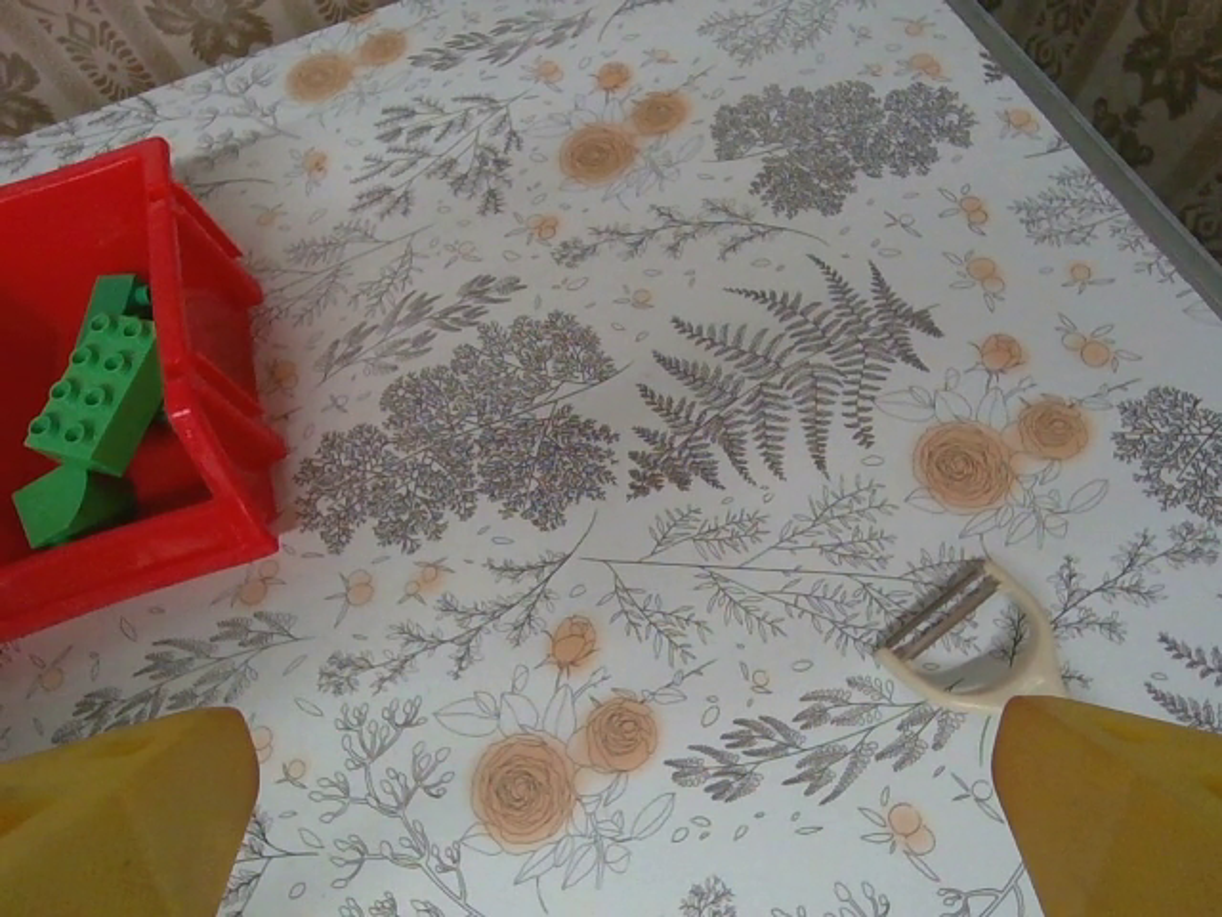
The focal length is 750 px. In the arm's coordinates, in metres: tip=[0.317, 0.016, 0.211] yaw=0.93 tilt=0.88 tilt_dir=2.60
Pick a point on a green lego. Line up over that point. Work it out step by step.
Green lego: pixel (96, 419)
Where the gripper would land: (687, 780)
Gap right in the picture ≈ -0.225 m
Gap up in the picture ≈ 0.134 m
Picture right, in the arm's axes = (cos(yaw), sin(yaw)) = (cos(0.93), sin(0.93)) = (0.598, 0.802)
Picture up, in the arm's axes = (-sin(yaw), cos(yaw)) = (-0.802, 0.598)
Move = gap right * picture right + gap up * picture up = -0.225 * (0.598, 0.802) + 0.134 * (-0.802, 0.598) = (-0.242, -0.100) m
New position = tip + move = (0.317, 0.016) + (-0.242, -0.100) = (0.075, -0.084) m
Distance to move = sqrt((-0.242)^2 + (-0.100)^2) = 0.262 m
Already lined up (within 0.02 m)? 0.262 >= 0.02, so no
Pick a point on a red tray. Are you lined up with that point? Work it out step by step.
Red tray: pixel (107, 214)
Where the gripper would land: (687, 780)
Gap right in the picture ≈ -0.243 m
Gap up in the picture ≈ 0.233 m
Picture right, in the arm's axes = (cos(yaw), sin(yaw)) = (cos(0.93), sin(0.93)) = (0.598, 0.802)
Picture up, in the arm's axes = (-sin(yaw), cos(yaw)) = (-0.802, 0.598)
Move = gap right * picture right + gap up * picture up = -0.243 * (0.598, 0.802) + 0.233 * (-0.802, 0.598) = (-0.332, -0.056) m
New position = tip + move = (0.317, 0.016) + (-0.332, -0.056) = (-0.015, -0.040) m
Distance to move = sqrt((-0.332)^2 + (-0.056)^2) = 0.337 m
Lined up (within 0.02 m)? 0.337 >= 0.02, so no
